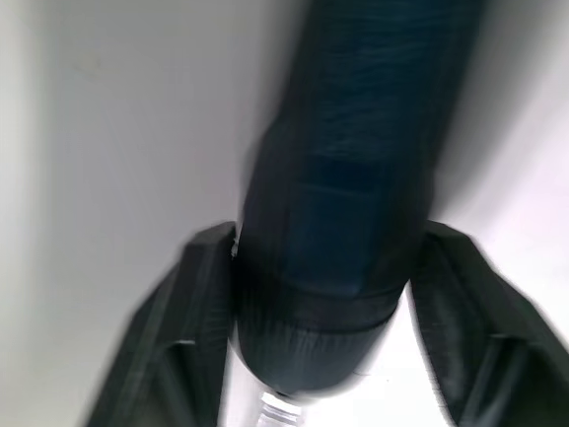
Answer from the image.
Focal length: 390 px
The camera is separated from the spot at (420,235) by 3.1 in.
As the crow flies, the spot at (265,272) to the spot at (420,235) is 1.3 in.
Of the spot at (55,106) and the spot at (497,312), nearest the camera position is the spot at (497,312).
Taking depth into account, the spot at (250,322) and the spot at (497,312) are 1.9 in apart.
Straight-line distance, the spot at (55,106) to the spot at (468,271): 4.3 in.
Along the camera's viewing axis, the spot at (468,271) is 2.7 in out.
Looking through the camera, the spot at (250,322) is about 3.3 in away.
